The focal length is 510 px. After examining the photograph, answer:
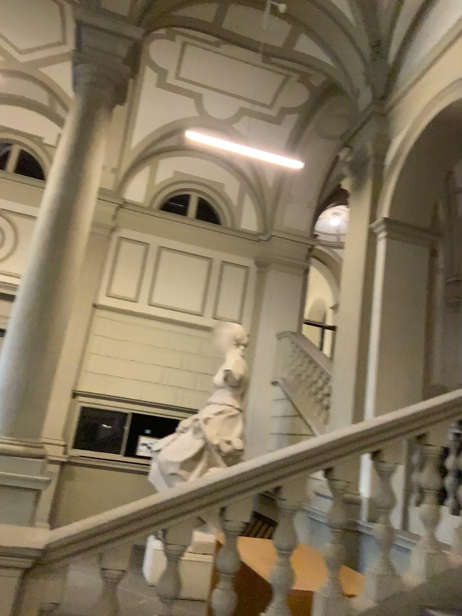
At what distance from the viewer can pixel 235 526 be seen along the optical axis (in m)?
2.53

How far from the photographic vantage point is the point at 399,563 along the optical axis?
8.78 ft

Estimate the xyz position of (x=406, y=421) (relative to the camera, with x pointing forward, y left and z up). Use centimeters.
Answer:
(280, -95, -62)

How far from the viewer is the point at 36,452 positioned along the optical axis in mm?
4484

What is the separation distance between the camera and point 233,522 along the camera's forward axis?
2512 mm

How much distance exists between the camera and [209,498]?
8.05ft

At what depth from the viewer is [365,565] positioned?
106 inches

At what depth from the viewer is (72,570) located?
2.26 m

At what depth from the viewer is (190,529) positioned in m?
2.44

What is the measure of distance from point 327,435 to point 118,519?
3.66 feet

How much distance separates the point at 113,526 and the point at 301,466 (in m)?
0.98

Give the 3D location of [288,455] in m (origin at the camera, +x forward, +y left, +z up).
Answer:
(2.59, -0.29, -0.75)

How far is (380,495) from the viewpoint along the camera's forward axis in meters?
2.76

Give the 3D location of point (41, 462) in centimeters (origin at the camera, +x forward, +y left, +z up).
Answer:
(448, 166, -136)
